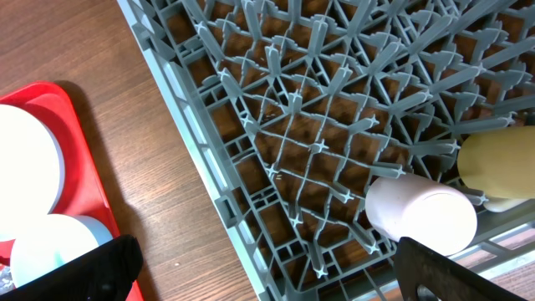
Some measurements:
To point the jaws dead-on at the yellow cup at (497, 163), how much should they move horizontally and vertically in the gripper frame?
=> It's 21.4 centimeters right and 4.3 centimeters down in the gripper's frame.
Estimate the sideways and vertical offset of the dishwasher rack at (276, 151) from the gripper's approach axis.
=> Move 1.3 centimeters right and 7.1 centimeters down.
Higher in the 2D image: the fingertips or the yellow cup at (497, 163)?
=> The yellow cup at (497, 163) is higher in the 2D image.
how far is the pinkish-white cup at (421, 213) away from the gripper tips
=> 17.4 centimeters away.
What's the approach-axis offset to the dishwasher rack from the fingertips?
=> Approx. 23.3 centimeters.
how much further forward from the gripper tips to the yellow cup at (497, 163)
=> 15.0 centimeters in the pointing direction.
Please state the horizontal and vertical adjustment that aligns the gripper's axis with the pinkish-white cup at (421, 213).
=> Move 12.4 centimeters right and 6.4 centimeters down.
